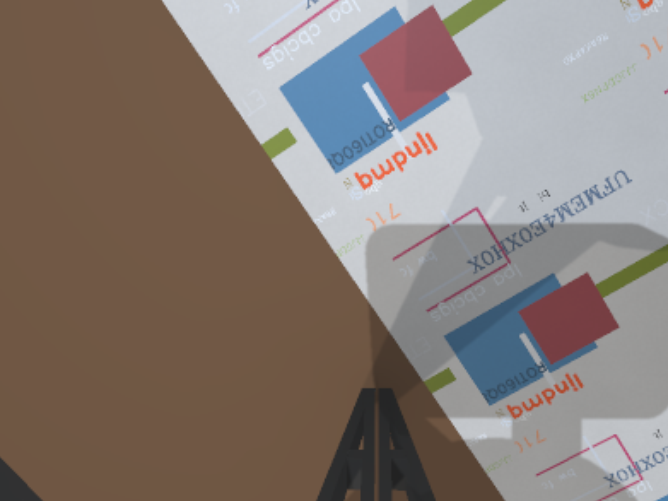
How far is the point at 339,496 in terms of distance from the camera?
0.09 metres

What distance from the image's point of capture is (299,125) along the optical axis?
110 millimetres

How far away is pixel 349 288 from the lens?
0.12 meters

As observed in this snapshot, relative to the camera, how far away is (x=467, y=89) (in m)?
0.10

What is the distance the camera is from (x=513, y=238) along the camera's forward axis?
0.362 ft

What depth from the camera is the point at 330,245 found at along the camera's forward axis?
0.12 meters

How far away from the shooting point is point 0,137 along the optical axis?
0.387ft

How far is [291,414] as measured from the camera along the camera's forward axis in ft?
0.42
